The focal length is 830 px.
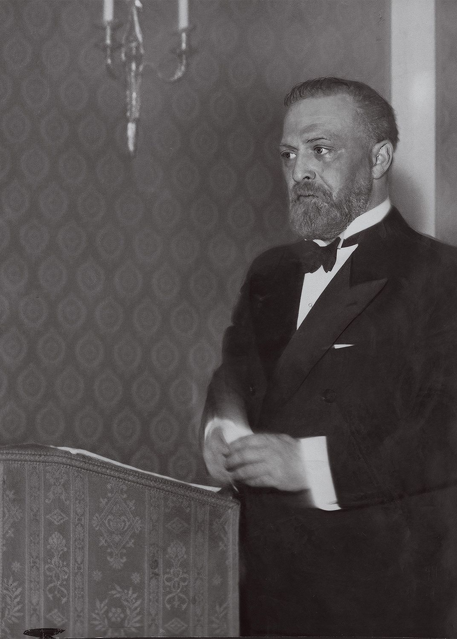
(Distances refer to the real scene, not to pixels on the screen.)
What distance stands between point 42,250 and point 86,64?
28.7 inches

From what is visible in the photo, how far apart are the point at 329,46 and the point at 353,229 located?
0.74 meters

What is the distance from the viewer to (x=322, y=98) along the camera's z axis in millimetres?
3090

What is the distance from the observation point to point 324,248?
306cm

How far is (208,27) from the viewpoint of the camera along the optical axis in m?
3.20

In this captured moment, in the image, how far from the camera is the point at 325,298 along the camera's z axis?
118 inches

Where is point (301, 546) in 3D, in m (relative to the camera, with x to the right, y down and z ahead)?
(0.25, 0.79, 2.89)

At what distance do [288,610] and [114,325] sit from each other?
3.86 ft

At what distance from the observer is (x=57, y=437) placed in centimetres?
295

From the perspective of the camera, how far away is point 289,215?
3.10 meters

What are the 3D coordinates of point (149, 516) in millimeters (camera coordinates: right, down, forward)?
(-274, 687, 2906)

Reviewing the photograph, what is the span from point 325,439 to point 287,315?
0.48m

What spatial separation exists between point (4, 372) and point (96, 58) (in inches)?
48.0

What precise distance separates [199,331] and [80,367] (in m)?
0.45

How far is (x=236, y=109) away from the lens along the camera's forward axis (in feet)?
10.4

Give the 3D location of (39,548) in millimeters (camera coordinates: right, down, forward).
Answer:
(-644, 780, 2838)

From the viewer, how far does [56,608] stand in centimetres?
282

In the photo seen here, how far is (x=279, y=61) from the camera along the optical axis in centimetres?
318
